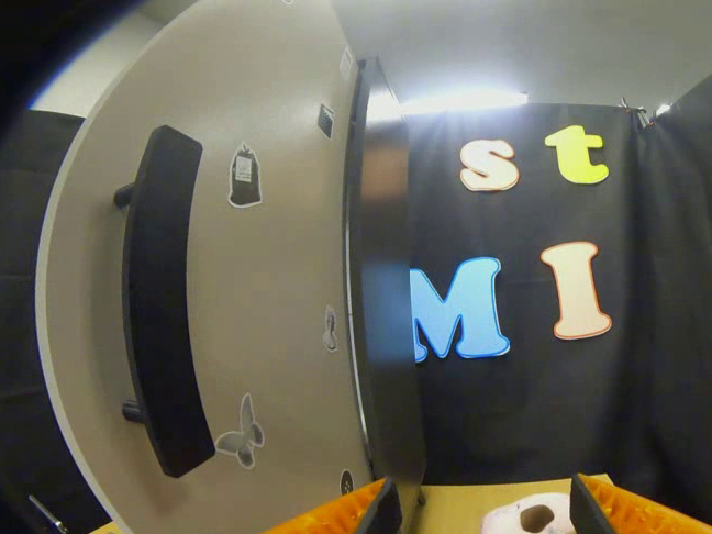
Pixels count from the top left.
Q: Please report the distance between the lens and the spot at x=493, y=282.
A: ~83.4 cm
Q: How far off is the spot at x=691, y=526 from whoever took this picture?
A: ~3.8 cm
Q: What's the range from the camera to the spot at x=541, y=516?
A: ~32.9 cm
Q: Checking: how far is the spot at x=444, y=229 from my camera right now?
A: ~93.7 cm
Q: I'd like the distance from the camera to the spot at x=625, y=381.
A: ~62.2 cm
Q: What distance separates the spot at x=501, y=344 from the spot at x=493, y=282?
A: ~18.0 cm
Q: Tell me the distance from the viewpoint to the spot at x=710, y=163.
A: ~47.7 cm
